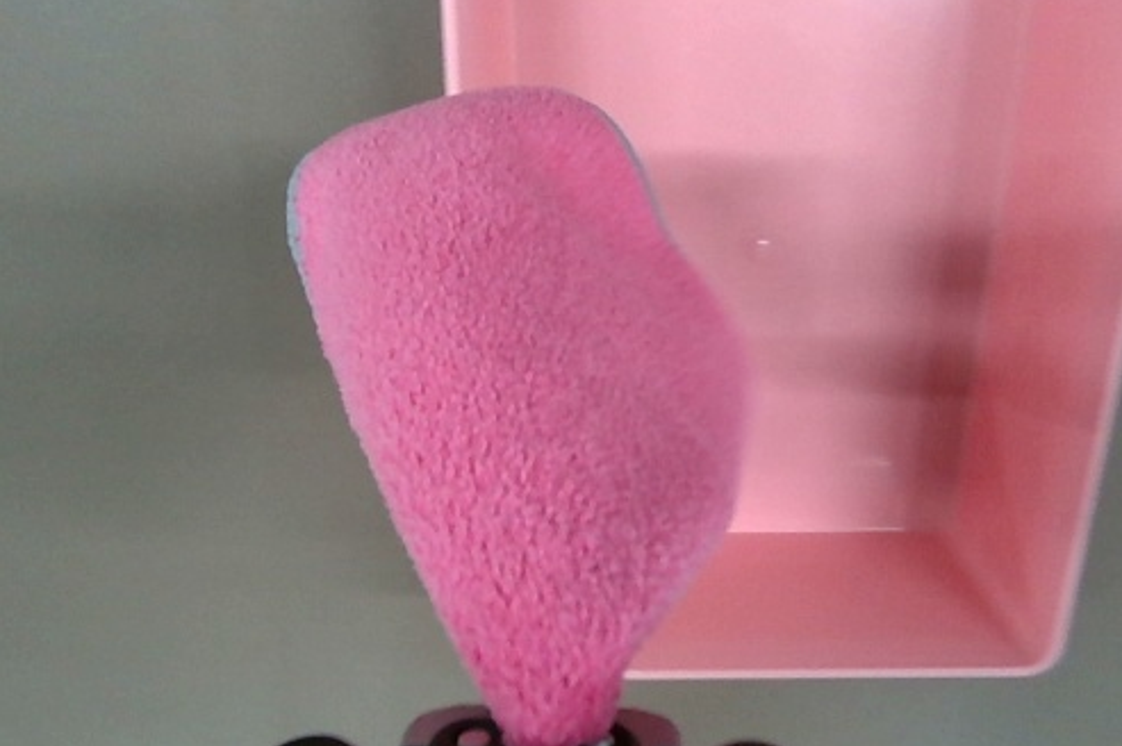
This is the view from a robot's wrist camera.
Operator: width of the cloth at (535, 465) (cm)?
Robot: 6.3 cm wide.
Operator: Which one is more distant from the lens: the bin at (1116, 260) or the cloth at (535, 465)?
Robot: the bin
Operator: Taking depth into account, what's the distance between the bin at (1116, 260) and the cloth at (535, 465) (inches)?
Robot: approx 11.0 in
